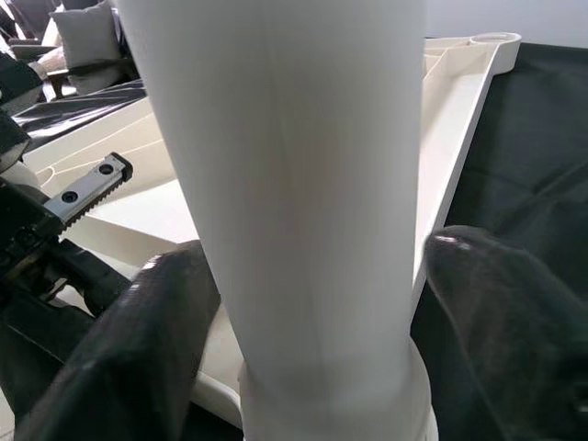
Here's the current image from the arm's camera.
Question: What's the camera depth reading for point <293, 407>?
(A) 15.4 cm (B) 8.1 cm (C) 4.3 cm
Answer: B

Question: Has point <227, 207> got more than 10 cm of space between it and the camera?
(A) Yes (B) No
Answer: B

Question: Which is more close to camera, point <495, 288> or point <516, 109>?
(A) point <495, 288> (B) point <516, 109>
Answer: A

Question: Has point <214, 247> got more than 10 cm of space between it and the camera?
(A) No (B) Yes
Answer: A

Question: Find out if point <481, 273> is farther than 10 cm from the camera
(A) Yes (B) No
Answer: B

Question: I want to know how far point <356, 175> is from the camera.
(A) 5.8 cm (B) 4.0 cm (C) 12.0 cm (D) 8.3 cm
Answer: A

